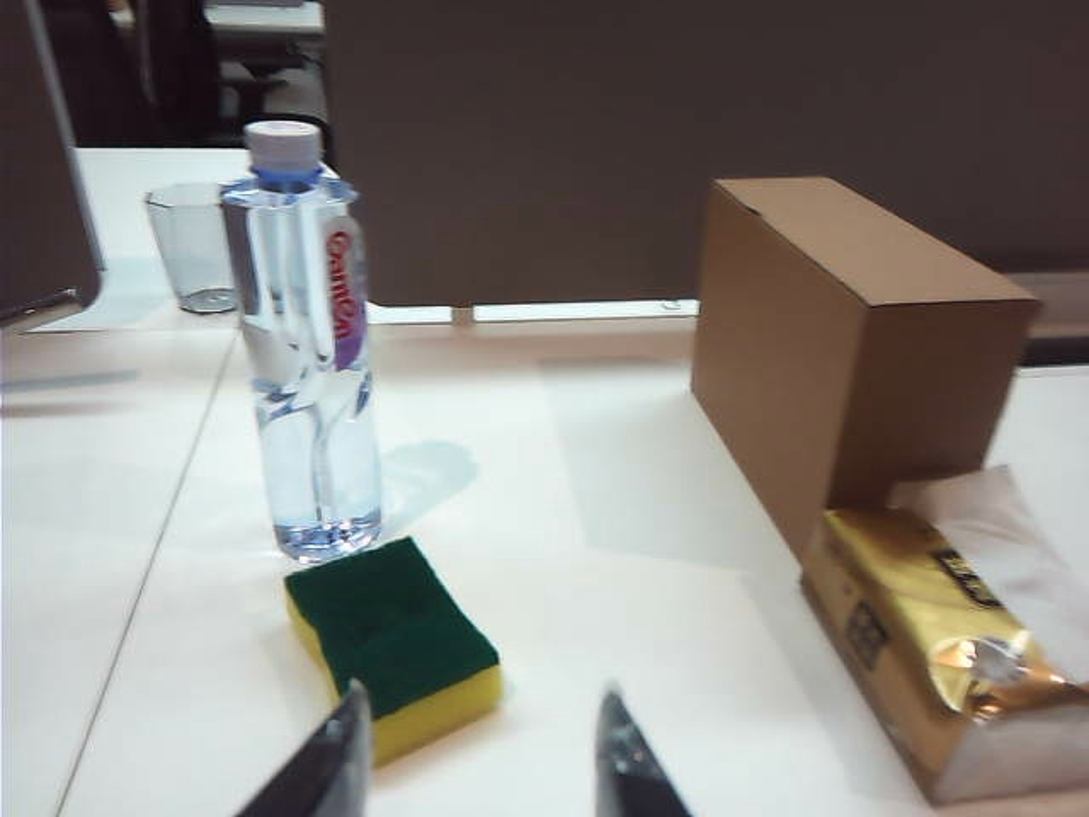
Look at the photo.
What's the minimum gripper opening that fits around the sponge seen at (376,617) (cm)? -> roughly 6.6 centimeters
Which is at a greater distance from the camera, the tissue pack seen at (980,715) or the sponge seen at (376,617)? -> Farther: the sponge
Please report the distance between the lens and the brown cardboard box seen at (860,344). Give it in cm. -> I'd say 37.7 centimeters.
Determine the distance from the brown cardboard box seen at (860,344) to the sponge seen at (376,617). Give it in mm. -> ~269 millimeters
